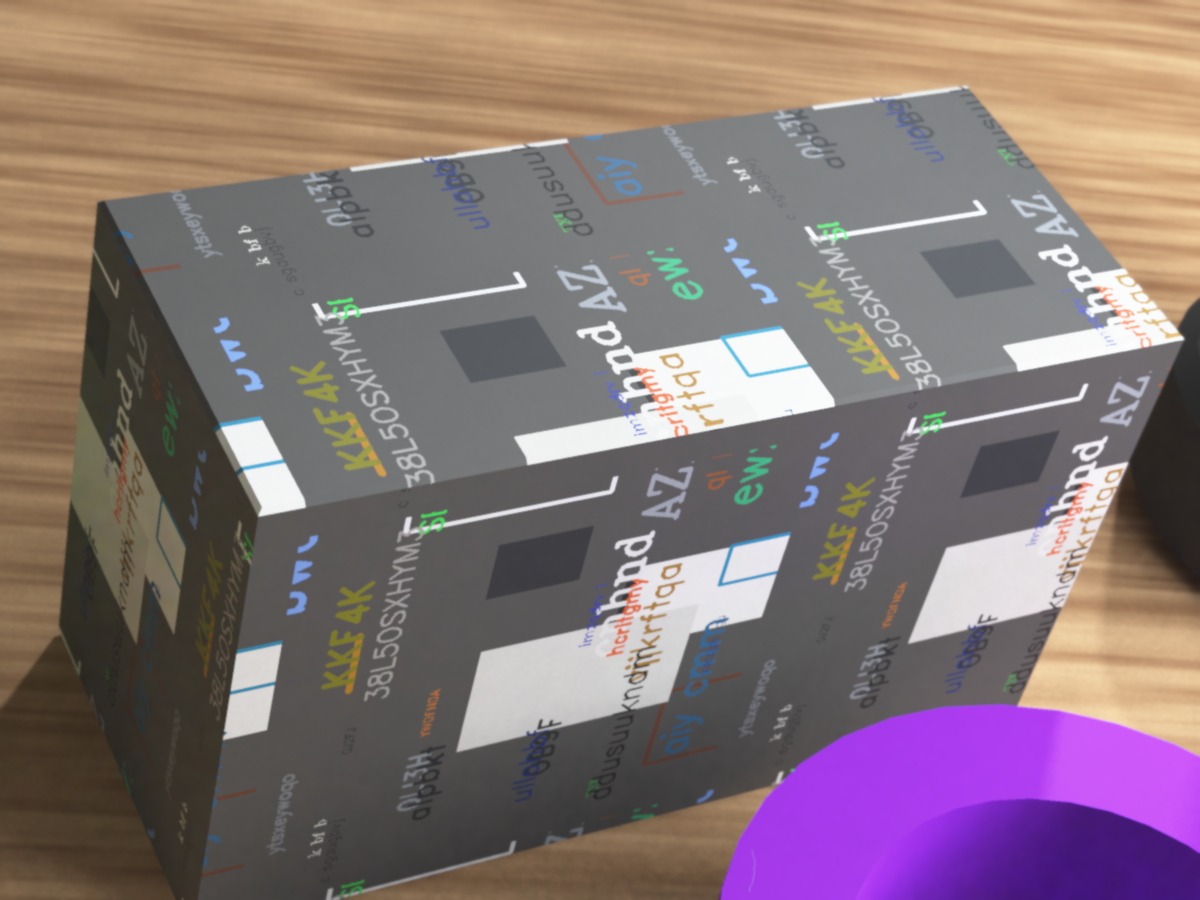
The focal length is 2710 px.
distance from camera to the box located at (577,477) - 0.398 m
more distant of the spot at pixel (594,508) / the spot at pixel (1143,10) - the spot at pixel (1143,10)
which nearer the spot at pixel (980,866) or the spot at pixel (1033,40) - the spot at pixel (980,866)
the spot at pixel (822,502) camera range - 0.430 m
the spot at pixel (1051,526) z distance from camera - 0.466 m
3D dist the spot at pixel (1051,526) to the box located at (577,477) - 0.106 m
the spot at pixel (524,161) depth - 0.442 m
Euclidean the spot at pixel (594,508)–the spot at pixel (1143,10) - 0.357 m
